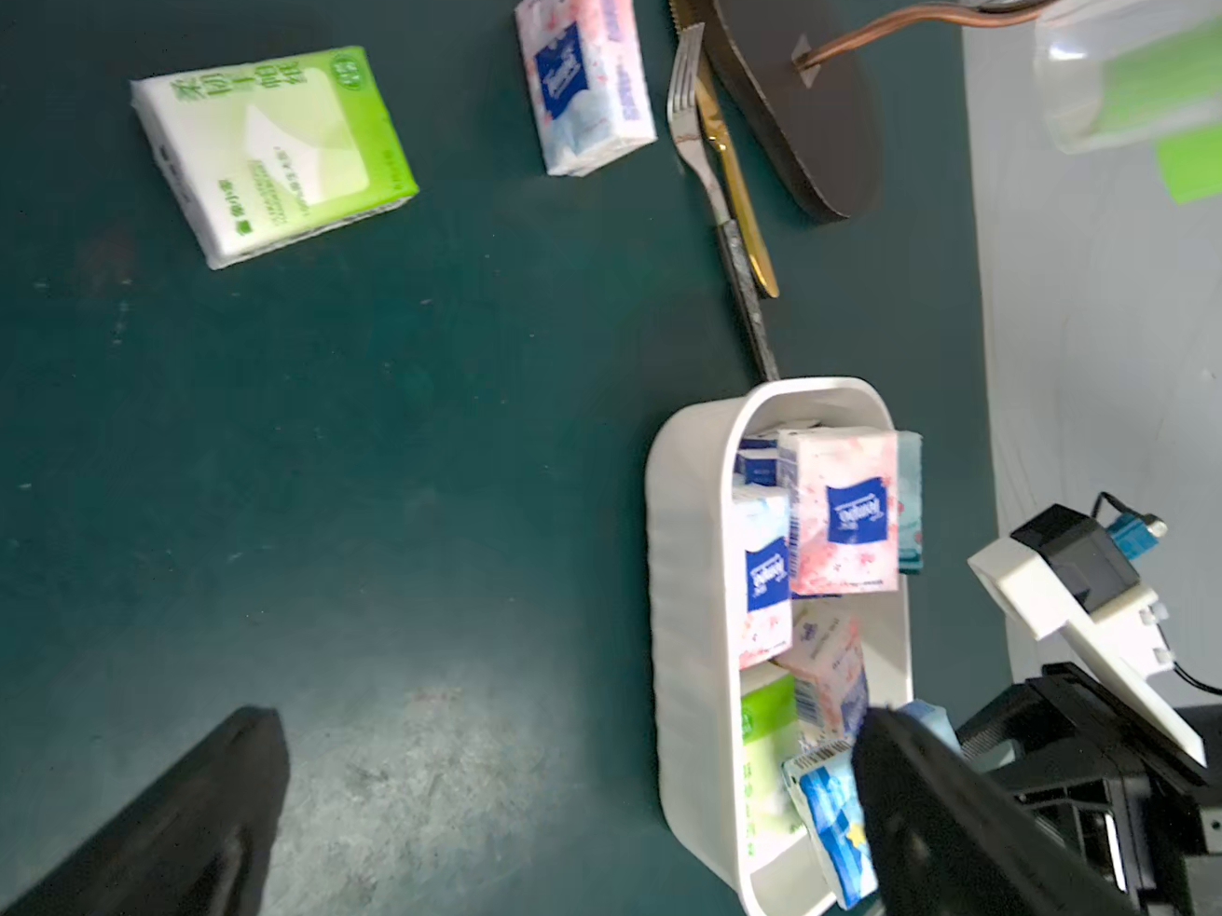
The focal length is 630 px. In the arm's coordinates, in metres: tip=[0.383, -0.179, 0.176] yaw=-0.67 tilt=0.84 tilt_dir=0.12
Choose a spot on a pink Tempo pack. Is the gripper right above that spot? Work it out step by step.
Pink Tempo pack: pixel (573, 17)
Going straight down, the gripper lands at: (292, 582)
Gap right in the picture ~ 0.091 m
Gap up in the picture ~ 0.211 m
Picture right, in the arm's axes = (cos(yaw), sin(yaw)) = (cos(-0.67), sin(-0.67)) = (0.784, -0.621)
Picture up, in the arm's axes = (-sin(yaw), cos(yaw)) = (0.621, 0.784)
Move = gap right * picture right + gap up * picture up = 0.091 * (0.784, -0.621) + 0.211 * (0.621, 0.784) = (0.202, 0.109) m
Target = tip + move = (0.383, -0.179) + (0.202, 0.109) = (0.585, -0.070) m
Length of the move = sqrt(0.202**2 + 0.109**2) = 0.230 m
Lined up (within 0.02 m)? 0.230 >= 0.02, so no
